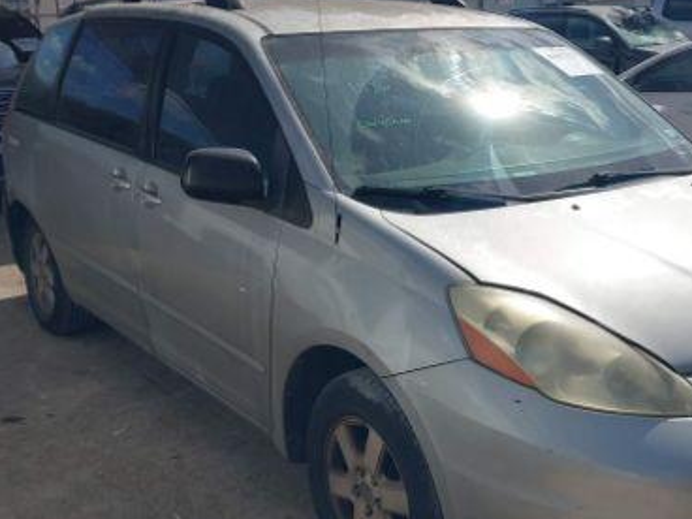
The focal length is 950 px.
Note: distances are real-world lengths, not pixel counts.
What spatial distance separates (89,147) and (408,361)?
2.36 meters

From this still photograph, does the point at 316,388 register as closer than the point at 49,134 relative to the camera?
Yes

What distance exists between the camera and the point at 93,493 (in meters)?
3.57

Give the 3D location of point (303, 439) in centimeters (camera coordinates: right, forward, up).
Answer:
(-14, 314, -59)

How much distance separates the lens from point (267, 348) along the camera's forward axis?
309cm

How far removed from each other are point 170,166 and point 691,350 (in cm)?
213

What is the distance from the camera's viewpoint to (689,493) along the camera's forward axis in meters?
2.15

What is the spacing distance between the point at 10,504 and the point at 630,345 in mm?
2367

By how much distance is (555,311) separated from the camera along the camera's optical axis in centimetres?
237

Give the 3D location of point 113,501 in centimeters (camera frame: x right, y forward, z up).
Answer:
(-83, 351, -87)

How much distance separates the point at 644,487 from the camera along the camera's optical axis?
2.15 metres

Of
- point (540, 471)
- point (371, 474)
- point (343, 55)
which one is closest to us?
point (540, 471)

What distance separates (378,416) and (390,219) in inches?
22.2

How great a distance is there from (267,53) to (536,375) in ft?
5.25

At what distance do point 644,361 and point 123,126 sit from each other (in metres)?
2.56

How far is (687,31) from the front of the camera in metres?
14.1

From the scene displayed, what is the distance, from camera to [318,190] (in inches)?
115

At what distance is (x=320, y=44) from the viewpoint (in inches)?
135

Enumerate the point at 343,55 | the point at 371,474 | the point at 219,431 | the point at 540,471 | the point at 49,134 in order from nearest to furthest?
the point at 540,471 → the point at 371,474 → the point at 343,55 → the point at 219,431 → the point at 49,134

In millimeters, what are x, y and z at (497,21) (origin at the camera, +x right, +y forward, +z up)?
(643, 3965, 1011)

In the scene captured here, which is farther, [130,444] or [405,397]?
[130,444]

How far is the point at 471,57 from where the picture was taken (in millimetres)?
3595

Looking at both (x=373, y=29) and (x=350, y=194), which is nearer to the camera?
(x=350, y=194)
